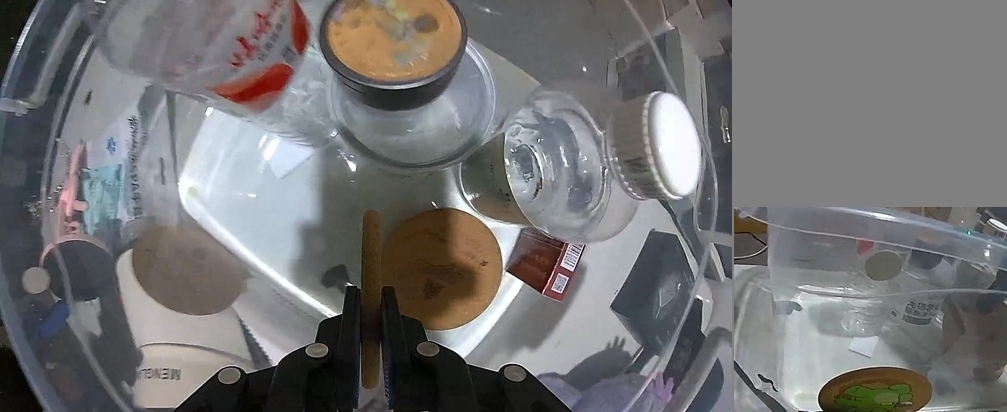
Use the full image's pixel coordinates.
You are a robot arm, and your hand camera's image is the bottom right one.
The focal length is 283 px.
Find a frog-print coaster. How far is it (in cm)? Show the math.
Location: (875, 393)
Edges: (818, 401), (931, 387)
Size in pixels = sqrt((931 - 818)^2 + (401 - 387)^2) = 114 px
Actual size: about 9.5 cm
Depth = focal length * actual size / size in pixels = 283 * 9.5 / 114 = 23.6 cm
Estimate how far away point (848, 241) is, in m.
0.13
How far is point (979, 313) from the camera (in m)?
0.19
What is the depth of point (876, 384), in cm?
21.2
